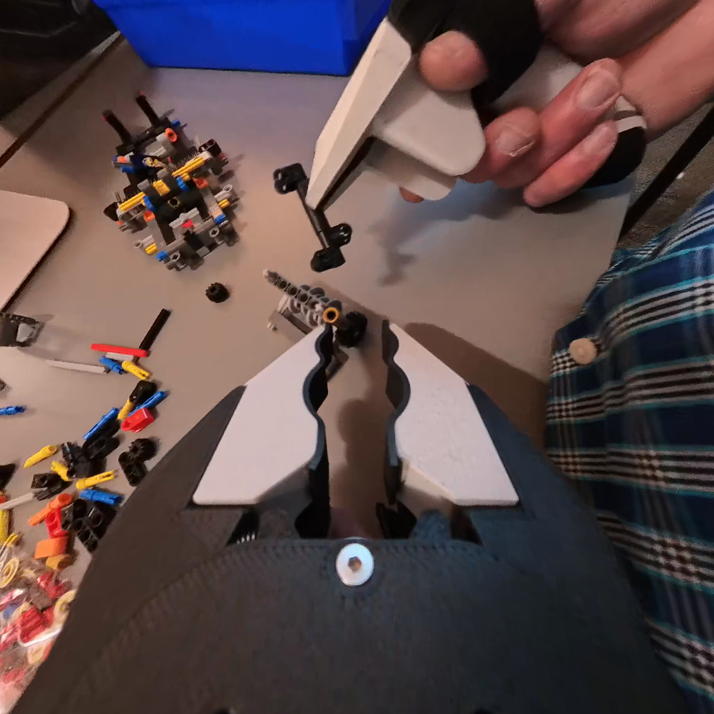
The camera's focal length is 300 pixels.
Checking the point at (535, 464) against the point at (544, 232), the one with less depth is the point at (535, 464).
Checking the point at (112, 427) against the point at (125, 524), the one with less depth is the point at (125, 524).
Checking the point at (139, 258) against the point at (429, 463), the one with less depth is the point at (429, 463).
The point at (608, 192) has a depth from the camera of 175mm.
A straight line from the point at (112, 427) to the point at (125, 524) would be 164mm long.
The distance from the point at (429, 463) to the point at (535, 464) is 25mm.
